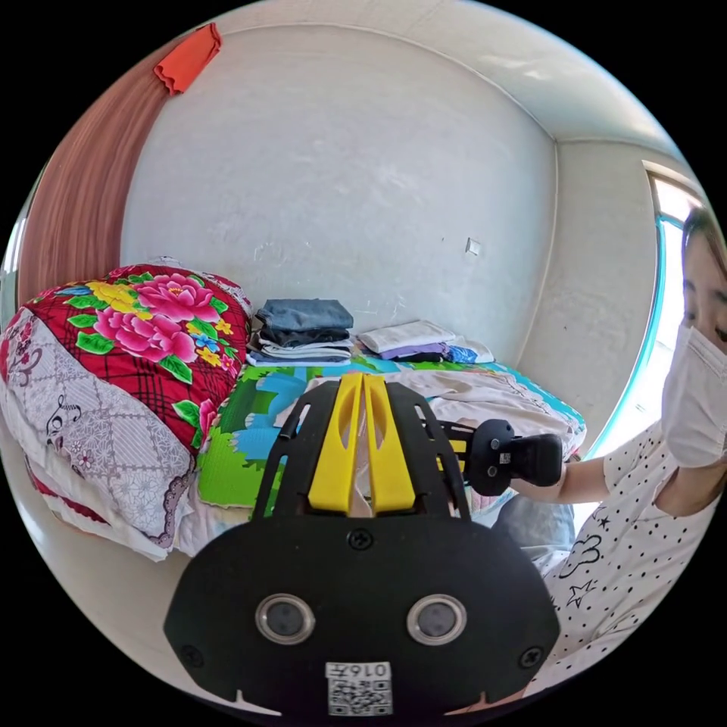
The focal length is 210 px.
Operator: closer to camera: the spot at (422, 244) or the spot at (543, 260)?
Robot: The spot at (422, 244)
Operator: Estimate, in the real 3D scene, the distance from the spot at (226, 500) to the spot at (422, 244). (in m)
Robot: Approx. 1.67 metres
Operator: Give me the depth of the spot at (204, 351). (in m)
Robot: Approx. 0.57 metres
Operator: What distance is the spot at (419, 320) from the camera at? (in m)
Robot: Approx. 1.60 metres
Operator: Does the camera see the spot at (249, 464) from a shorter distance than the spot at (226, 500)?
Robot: No
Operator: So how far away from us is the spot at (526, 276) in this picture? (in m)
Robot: Approx. 1.71 metres
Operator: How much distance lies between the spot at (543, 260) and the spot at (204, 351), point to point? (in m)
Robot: Approx. 2.95 metres
